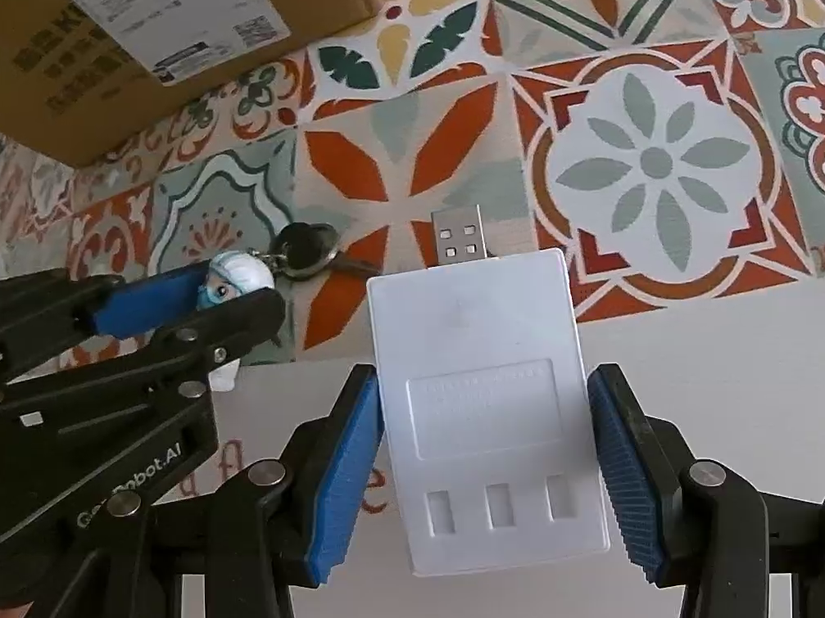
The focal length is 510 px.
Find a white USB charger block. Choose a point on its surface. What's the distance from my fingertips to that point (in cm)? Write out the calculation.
Where the fingertips would meet: pixel (489, 386), depth ≈ 12.9 cm
White USB charger block: pixel (475, 343), depth ≈ 11.3 cm
Ahead = object depth - fingertip depth = 11.3 - 12.9 = -1.6 cm
Right of the fingertips ≈ -0.3 cm
Down from the fingertips ≈ -1.5 cm
Straight-line distance = sqrt(ahead^2 + right^2 + down^2) = sqrt((-1.6)^2 + (-0.3)^2 + (-1.5)^2) = 2.2 cm
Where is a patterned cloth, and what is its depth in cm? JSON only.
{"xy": [698, 59], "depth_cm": 17.0}
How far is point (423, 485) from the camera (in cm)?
10.6
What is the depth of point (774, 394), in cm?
13.3
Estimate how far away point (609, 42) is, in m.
0.180
